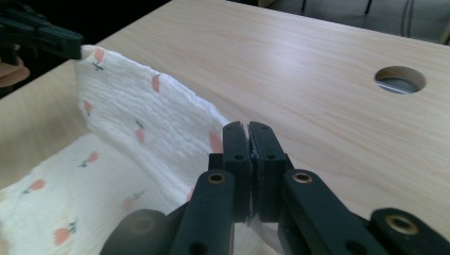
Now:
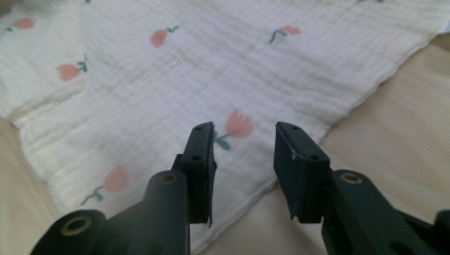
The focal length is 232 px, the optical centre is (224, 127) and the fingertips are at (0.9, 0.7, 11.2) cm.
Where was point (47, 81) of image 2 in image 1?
[45, 245]
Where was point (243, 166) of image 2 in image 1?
out of view
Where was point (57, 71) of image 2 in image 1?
[53, 236]
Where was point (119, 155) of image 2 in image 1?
out of view
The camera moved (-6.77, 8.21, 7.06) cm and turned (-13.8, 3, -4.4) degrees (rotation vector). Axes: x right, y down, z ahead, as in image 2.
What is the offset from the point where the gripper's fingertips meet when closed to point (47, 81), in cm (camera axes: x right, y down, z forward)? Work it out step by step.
Same point in image 1: (45, 245)
Lens distortion: small
With the camera's turn undone = (45, 245) rotated by (13.8, -3, 4.4) degrees = (34, 171)
Shift in y = 171 - 81 = 90 px
Pixels from centre = 171 - 127 = 44 px
Depth = (focal length * move down - pixels from centre * move ahead) / shift = (232 * 8.21 - 44 * 7.06) / 90 = (1904.72 - 310.64) / 90 = 1594.08 / 90 = 17.7 cm
Right of the camera ≈ -13.7 cm
Down from the camera ≈ -3.6 cm
From the fingertips = (right, down, depth) - fingertips = (-13.7, -3.6, 17.7) - (0.9, 0.7, 11.2) = (-14.6, -4.3, 6.5) cm
Between the fingers? no
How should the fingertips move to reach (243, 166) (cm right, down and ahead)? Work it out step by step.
Same point in image 1: out of view, so can't triangulate
Depth by eye ≈ 12.2 cm
Right of the camera = (x - centre x) * depth / focal length = (243 - 224) * 12.2 / 232 = 1.0 cm
Down from the camera = (y - centre y) * depth / focal length = (166 - 127) * 12.2 / 232 = 2.1 cm
From the fingertips = (right, down, depth) - fingertips = (1.0, 2.1, 12.2) - (0.9, 0.7, 11.2) = (0.1, 1.4, 1.0) cm
Between the fingers? maybe
